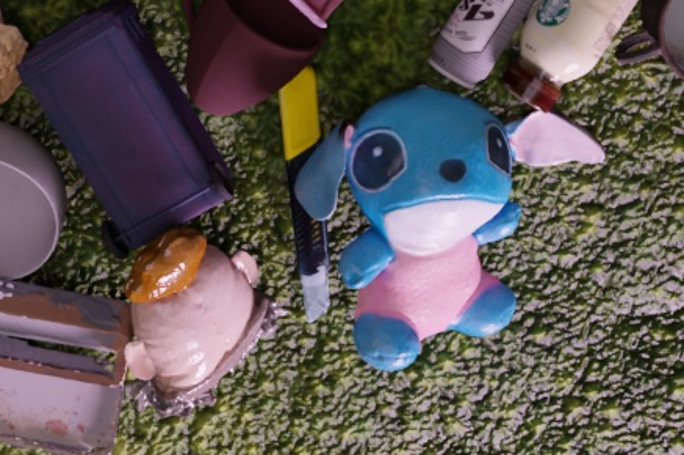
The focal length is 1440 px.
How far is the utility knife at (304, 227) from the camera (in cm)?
105.3
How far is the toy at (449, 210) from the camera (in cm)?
101.1
